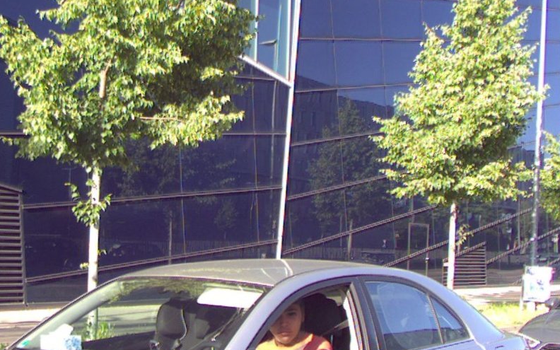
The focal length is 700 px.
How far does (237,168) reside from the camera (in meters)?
17.5

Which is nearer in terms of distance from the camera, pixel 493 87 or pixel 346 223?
pixel 493 87

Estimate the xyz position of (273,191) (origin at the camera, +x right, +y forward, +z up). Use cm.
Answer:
(-19, 1868, -40)

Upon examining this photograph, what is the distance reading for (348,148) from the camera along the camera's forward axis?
21.6 m

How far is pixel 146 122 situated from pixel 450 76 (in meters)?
9.08

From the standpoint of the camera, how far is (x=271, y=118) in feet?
61.2

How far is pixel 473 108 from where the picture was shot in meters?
15.6

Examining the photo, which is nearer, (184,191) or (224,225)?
(184,191)

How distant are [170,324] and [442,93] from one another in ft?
44.7

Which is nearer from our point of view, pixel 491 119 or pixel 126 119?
pixel 126 119

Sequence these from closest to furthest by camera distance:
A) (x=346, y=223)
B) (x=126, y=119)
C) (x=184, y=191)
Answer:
(x=126, y=119) < (x=184, y=191) < (x=346, y=223)

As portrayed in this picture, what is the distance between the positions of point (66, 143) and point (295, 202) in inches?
457

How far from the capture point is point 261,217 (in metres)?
18.2

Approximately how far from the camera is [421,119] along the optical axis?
16.5 meters

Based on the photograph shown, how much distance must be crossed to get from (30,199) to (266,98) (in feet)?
24.9

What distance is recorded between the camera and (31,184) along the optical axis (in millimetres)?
12687

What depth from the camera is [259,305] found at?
312cm

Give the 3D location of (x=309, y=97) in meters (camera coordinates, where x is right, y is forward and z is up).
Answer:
(0.70, 20.01, 1.99)

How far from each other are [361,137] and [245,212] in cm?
574

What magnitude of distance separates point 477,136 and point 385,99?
771 cm

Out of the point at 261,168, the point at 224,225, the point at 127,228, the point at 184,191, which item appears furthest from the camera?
the point at 261,168

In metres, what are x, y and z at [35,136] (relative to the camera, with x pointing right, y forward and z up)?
(-2.97, 8.29, 0.49)

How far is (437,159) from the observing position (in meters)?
15.6
